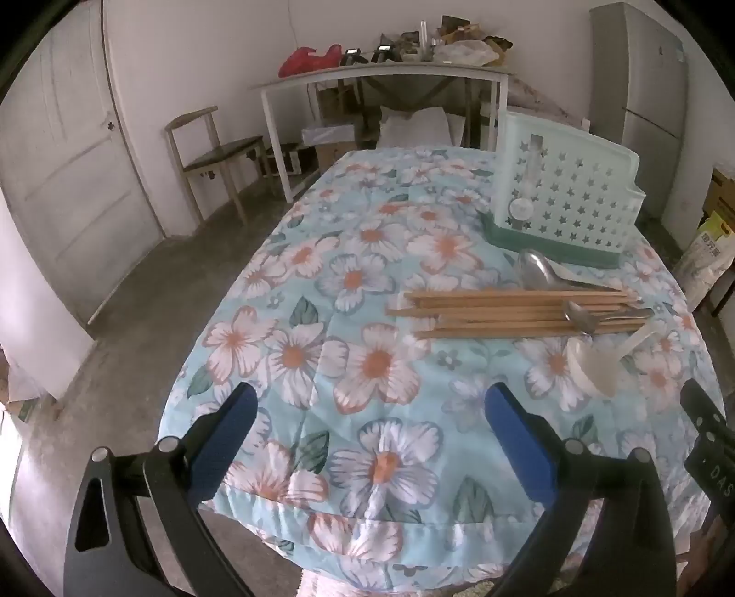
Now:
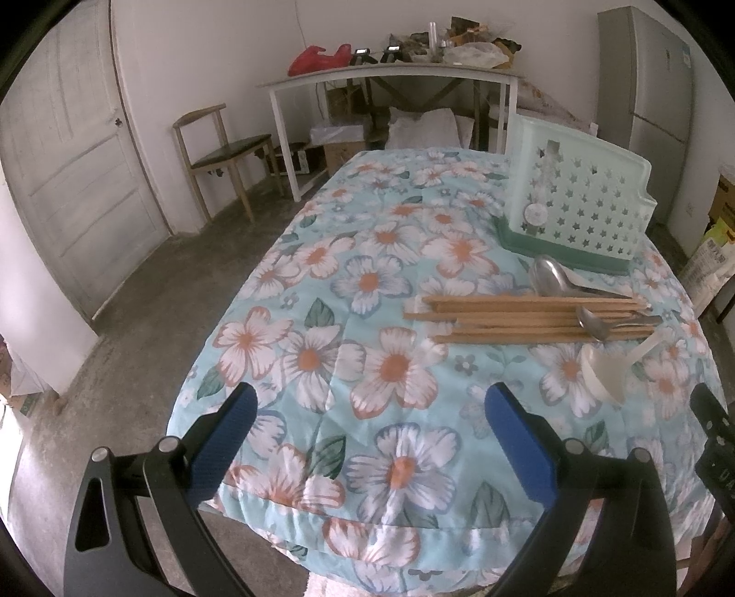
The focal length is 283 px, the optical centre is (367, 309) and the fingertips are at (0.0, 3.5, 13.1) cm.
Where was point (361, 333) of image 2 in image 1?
[345, 330]
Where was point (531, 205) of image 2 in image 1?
[516, 200]
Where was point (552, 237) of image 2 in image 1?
[538, 231]
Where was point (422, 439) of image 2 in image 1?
[405, 434]
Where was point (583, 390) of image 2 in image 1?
[570, 384]
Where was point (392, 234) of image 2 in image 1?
[377, 232]
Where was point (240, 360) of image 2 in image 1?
[228, 359]
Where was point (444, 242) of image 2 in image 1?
[429, 238]
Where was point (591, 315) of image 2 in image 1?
[578, 308]
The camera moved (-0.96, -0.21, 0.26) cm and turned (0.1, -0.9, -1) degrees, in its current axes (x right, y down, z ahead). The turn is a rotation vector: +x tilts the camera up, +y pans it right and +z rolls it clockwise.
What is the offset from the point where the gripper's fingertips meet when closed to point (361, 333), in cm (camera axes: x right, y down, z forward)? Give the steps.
Match in image 1: (345, 330)
Lens distortion: small
Without the rotation = (345, 330) rotated by (-0.1, 0.9, 1) degrees = (349, 330)
Disparity in x = 349 - 361 = -12 px
Pixels from centre = 349 - 367 = -18 px
Depth = (focal length * move right - pixels from centre * move ahead) / disparity = (283 * (-0.96) - (-18) * 0.26) / (-12) = (-271.68 - (-4.68)) / (-12) = -267 / (-12) = 22.2 cm
Right of the camera = (x - centre x) * depth / focal length = (361 - 367) * 22.2 / 283 = -0.5 cm
Down from the camera = (y - centre y) * depth / focal length = (333 - 309) * 22.2 / 283 = 1.9 cm
Offset = (right, down, depth) - fingertips = (-0.5, 1.9, 22.2) - (0.0, 3.5, 13.1) = (-0.5, -1.6, 9.1) cm
Is that point where the fingertips would close? no
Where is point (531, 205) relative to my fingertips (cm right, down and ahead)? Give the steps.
Match in image 1: (516, 200)
Lens distortion: too large to triangulate
Depth by eye: about 23.6 cm
Right of the camera: about 16.5 cm
Down from the camera: about -10.5 cm
Offset = (right, down, depth) - fingertips = (16.5, -10.5, 23.6) - (0.0, 3.5, 13.1) = (16.5, -14.0, 10.5) cm
Is that point where the fingertips would close? no
